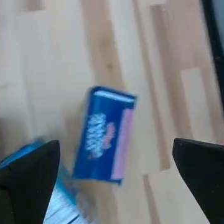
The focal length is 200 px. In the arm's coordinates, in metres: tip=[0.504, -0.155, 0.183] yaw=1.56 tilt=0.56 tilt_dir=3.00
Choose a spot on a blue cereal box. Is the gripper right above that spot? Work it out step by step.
Blue cereal box: pixel (105, 136)
Going straight down, the gripper lands at: (105, 151)
Gap right in the picture ~ 0.000 m
Gap up in the picture ~ 0.011 m
Picture right, in the arm's axes = (cos(yaw), sin(yaw)) = (cos(1.56), sin(1.56)) = (0.011, 1.000)
Picture up, in the arm's axes = (-sin(yaw), cos(yaw)) = (-1.000, 0.011)
Move = gap right * picture right + gap up * picture up = 0.000 * (0.011, 1.000) + 0.011 * (-1.000, 0.011) = (-0.011, 0.000) m
Goal = tip + move = (0.504, -0.155) + (-0.011, 0.000) = (0.493, -0.155) m
Length of the move = sqrt((-0.011)**2 + 0.000**2) = 0.011 m
Lined up (within 0.02 m)? 0.011 < 0.02, so yes
